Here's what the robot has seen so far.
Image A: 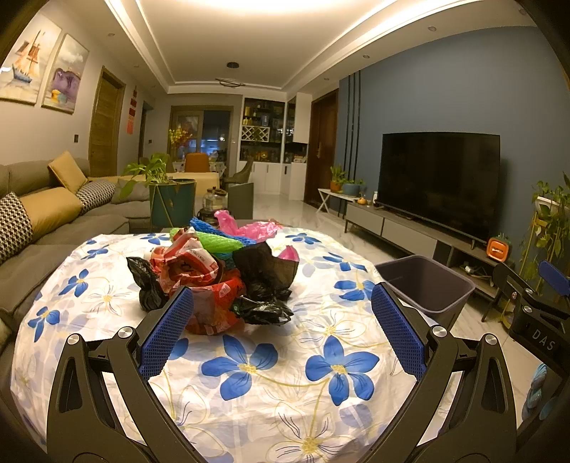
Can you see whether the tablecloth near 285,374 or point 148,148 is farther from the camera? point 148,148
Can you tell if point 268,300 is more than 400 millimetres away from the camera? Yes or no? no
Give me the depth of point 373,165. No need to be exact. ~2524 millimetres
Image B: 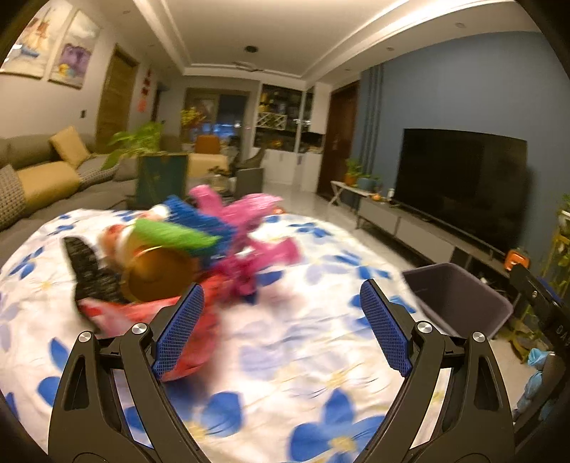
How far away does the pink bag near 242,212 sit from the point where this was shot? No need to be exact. ~251 millimetres
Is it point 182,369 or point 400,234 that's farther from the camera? point 400,234
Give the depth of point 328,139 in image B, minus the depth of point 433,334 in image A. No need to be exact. 3997 millimetres
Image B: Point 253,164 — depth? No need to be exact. ~3525 millimetres
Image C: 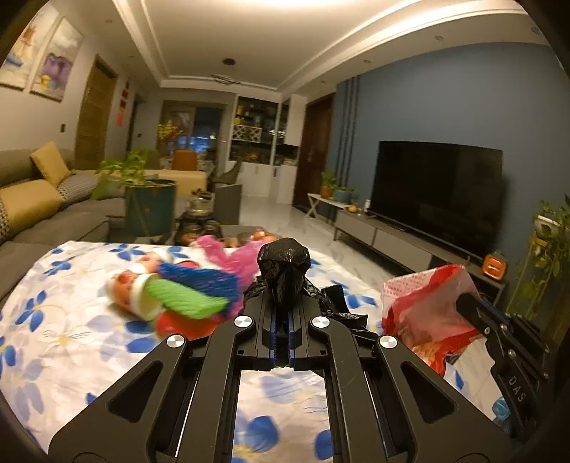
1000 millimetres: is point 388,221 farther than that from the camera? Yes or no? yes
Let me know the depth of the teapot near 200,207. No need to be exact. ~960 millimetres
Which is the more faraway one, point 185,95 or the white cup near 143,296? point 185,95
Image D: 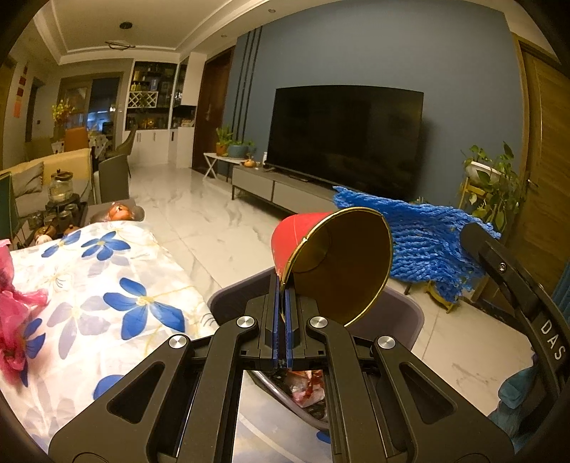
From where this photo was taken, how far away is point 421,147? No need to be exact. ~1214 millimetres
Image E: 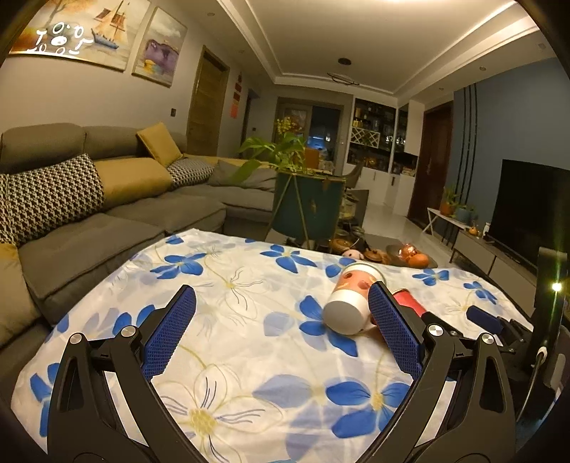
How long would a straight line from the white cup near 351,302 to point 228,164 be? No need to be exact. ~1907 millimetres
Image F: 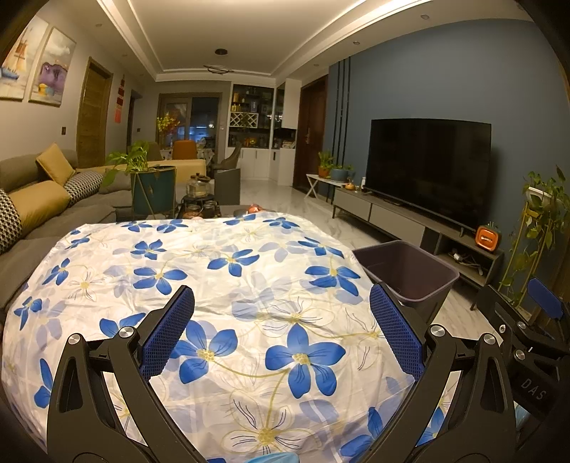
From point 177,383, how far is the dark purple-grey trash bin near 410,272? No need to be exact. ~600 millimetres
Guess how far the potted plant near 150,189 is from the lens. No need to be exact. ~588 millimetres
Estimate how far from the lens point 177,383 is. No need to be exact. ~165 millimetres
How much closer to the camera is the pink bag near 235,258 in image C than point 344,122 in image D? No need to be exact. 1155 millimetres
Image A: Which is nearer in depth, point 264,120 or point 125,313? point 125,313
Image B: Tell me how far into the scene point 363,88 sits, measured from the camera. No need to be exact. ~2741 millimetres
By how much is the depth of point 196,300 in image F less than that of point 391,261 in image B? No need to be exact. 1351 millimetres
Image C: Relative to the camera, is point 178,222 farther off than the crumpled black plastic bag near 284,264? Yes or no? yes
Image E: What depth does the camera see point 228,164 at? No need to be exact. ~1904 millimetres
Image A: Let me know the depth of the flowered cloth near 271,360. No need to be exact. ~230 millimetres
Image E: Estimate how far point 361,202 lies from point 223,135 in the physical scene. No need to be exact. ~2489 millimetres
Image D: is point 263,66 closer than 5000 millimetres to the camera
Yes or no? yes
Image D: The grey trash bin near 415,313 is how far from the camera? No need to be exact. ~243 millimetres
